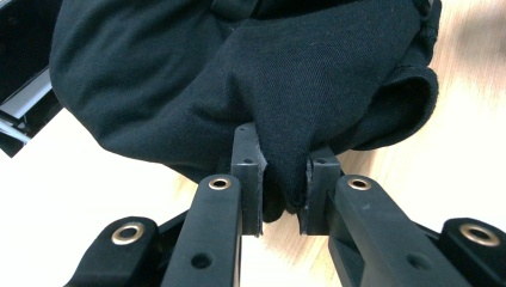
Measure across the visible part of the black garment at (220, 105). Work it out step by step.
True size ~ 19.6 cm
Opposite edges: (65, 105), (433, 105)
Size in the image = 433 - 65 = 368 px
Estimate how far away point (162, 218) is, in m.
0.230
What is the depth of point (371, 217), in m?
0.062
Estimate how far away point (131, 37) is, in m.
0.141
